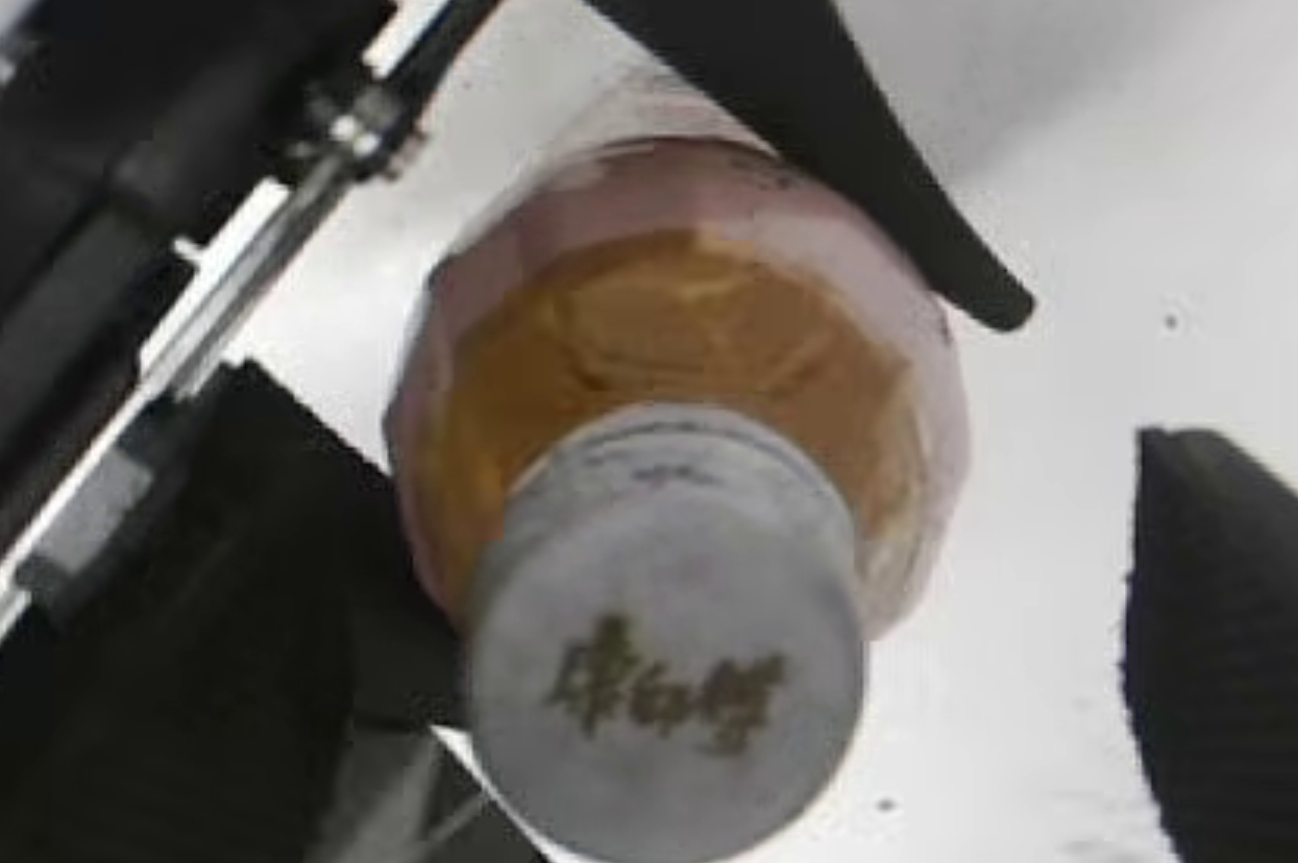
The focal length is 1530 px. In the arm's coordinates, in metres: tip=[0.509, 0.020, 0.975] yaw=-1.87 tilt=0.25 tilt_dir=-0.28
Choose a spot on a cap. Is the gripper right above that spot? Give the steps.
Cap: at (664, 683)
Spot straight below the gripper: (746, 555)
Gap right in the image ≈ -0.007 m
Gap up in the image ≈ -0.005 m
Image right, in the arm's axes = (cos(yaw), sin(yaw)) = (cos(-1.87), sin(-1.87)) = (-0.295, -0.956)
Image up, in the arm's axes = (-sin(yaw), cos(yaw)) = (0.956, -0.295)
Move = gap right × image right + gap up × image up = -0.007 × (-0.295, -0.956) + (-0.005) × (0.956, -0.295) = (-0.003, 0.008) m
Target = tip + move = (0.509, 0.020) + (-0.003, 0.008) = (0.506, 0.028) m
Distance to move = √((-0.003)² + 0.008²) = 0.009 m
Lined up (within 0.02 m)? 0.009 < 0.02, so yes
